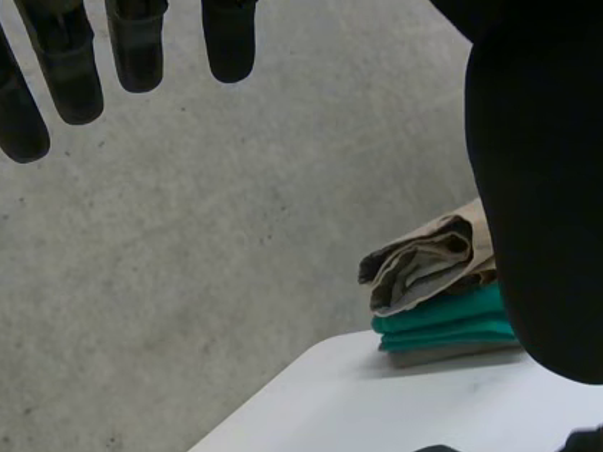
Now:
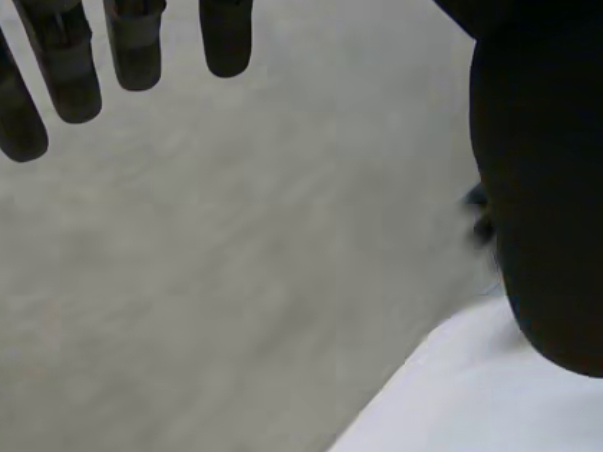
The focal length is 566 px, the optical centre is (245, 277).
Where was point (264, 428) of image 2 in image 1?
[140, 418]
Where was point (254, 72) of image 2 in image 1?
[189, 80]
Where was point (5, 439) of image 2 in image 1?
out of view
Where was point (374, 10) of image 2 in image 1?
[311, 41]
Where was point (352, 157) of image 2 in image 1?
[266, 177]
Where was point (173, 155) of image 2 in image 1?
[95, 147]
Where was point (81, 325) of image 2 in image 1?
out of view
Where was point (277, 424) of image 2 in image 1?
[152, 415]
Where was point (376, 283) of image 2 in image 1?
[267, 298]
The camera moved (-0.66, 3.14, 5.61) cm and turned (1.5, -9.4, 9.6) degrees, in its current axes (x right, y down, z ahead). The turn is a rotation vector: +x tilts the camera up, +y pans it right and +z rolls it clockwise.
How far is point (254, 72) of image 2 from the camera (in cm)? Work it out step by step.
In image 1: (189, 80)
Lens distortion: small
With the camera's turn undone = (189, 80) rotated by (-1.5, 9.4, -9.6) degrees = (251, 102)
Parallax in y = 102 - 72 = 30 px
Pixels from centre = 102 - 277 = -175 px
Depth = (focal length * move down - pixels from centre * move ahead) / parallax = (566 * 3.14 - (-175) * 5.61) / 30 = (1777.24 - (-981.75)) / 30 = 2758.99 / 30 = 92.0 cm
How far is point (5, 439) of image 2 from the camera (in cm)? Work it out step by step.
In image 1: out of view, so can't triangulate
Estimated depth: about 55.7 cm
